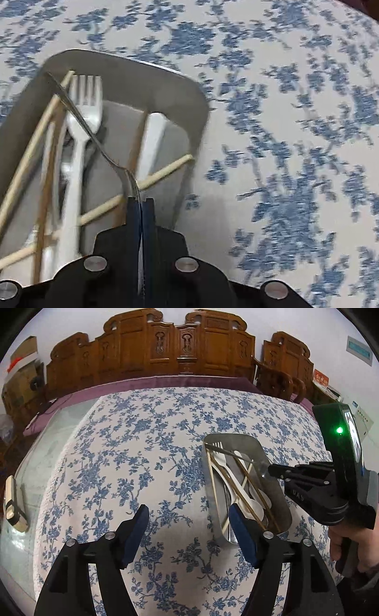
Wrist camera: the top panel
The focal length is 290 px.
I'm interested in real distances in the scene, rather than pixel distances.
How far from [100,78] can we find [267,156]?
0.151m

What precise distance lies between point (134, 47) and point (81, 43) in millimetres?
56

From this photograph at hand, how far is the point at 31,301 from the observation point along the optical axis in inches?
2.48

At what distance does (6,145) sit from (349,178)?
0.289 m

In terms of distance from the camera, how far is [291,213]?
0.218m

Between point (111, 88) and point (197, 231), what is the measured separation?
0.418ft

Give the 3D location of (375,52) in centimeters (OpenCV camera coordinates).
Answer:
(31.9, -15.7, 38.1)

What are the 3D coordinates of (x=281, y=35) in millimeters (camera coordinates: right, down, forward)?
(125, -149, 335)

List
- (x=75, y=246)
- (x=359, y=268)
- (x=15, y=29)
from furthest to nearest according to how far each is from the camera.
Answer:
(x=15, y=29) → (x=359, y=268) → (x=75, y=246)

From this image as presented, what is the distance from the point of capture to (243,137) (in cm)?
24.4

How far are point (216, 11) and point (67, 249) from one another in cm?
31.9

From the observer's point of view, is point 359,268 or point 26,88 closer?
point 26,88

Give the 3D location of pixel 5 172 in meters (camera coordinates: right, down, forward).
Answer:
(-0.122, 0.014, 0.162)

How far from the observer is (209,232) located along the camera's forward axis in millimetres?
198

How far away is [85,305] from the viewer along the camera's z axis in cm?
6.4

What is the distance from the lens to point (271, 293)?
0.234 ft

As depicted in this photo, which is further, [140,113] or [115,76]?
[140,113]

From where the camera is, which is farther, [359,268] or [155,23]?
[155,23]

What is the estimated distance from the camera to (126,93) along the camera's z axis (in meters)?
0.217

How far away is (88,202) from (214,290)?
13.9 centimetres

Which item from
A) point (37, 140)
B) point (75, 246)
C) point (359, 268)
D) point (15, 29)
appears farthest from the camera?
point (15, 29)

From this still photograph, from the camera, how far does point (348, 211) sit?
22.8 cm

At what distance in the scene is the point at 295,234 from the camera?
8.25 inches
